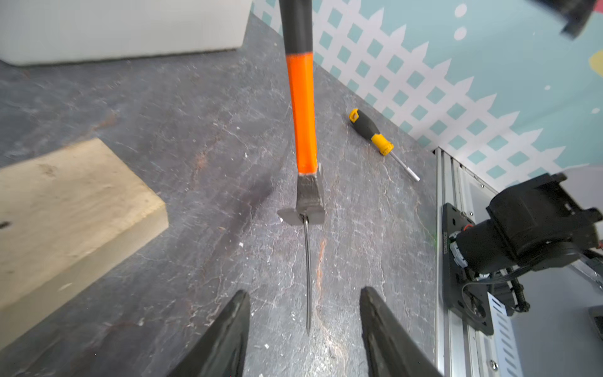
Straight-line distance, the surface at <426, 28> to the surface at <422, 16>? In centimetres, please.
The distance is about 2.3 centimetres.
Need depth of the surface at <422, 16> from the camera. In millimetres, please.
442 millimetres, roughly.
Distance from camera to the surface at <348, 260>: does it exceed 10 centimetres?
Yes.
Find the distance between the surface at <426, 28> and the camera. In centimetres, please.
44.8 centimetres, roughly.
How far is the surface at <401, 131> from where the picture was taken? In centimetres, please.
Approximately 52.5 centimetres.
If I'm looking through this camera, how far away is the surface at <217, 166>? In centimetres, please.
It's 25.0 centimetres away.
